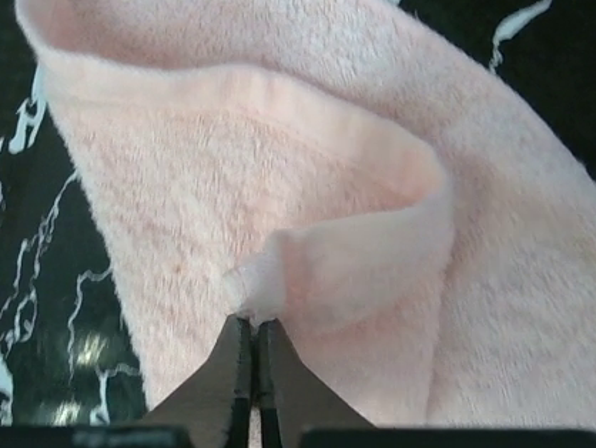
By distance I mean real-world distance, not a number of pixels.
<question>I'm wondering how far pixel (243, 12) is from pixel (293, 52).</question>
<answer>2.1cm</answer>
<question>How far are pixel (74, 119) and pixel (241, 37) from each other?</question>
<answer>6.4cm</answer>
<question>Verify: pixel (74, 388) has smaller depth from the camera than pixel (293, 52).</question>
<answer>no</answer>
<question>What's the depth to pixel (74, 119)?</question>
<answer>18.8cm</answer>
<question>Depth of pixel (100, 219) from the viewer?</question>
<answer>19.8cm</answer>
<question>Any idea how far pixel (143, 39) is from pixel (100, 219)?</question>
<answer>6.4cm</answer>
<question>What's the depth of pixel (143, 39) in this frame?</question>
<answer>18.2cm</answer>
